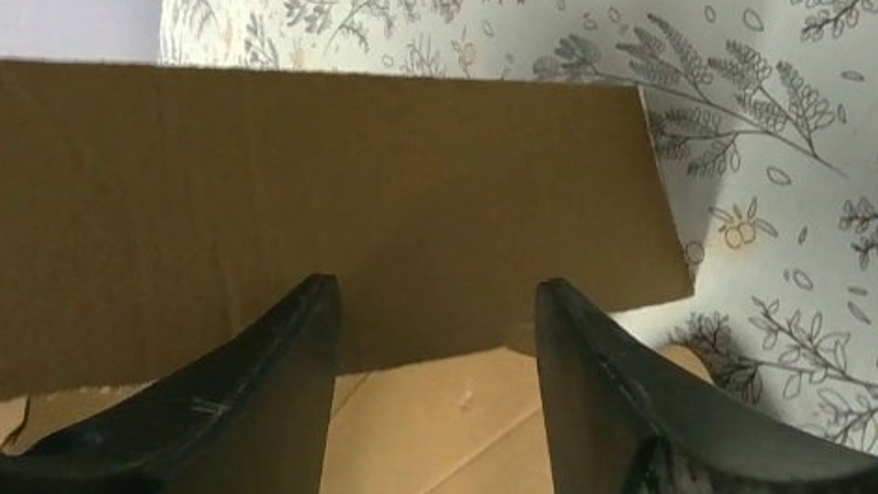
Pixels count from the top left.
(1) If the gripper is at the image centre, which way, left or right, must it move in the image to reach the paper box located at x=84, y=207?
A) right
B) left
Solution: B
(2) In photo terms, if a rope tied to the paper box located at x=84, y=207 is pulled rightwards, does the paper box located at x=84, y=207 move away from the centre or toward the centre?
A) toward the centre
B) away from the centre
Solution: A
